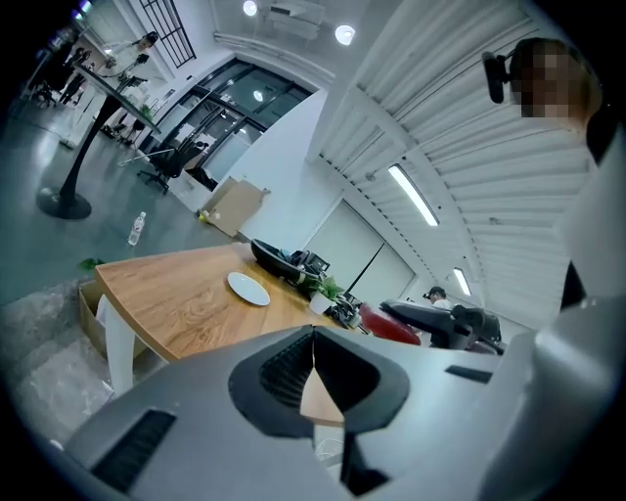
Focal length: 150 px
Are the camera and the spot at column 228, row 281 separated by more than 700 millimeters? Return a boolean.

False

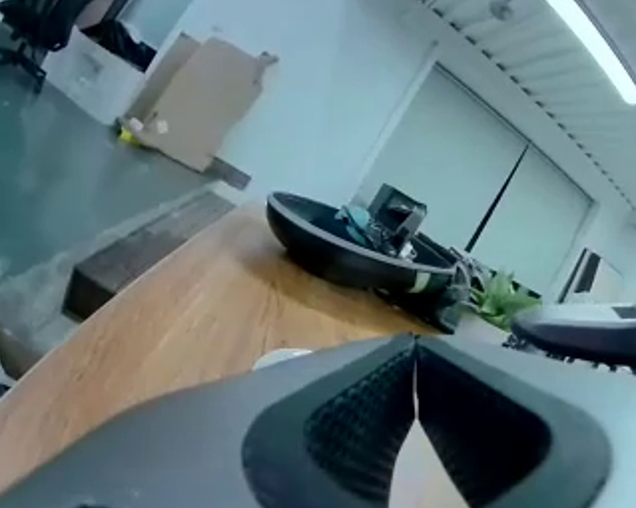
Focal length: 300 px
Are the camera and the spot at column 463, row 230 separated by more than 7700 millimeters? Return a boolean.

False

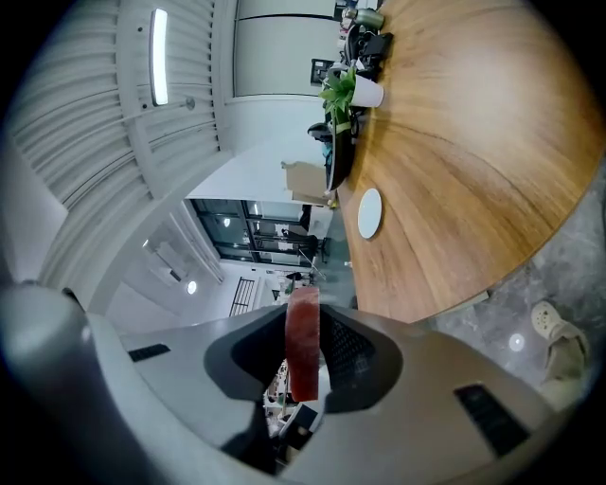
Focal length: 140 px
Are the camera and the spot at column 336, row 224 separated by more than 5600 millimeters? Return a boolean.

False

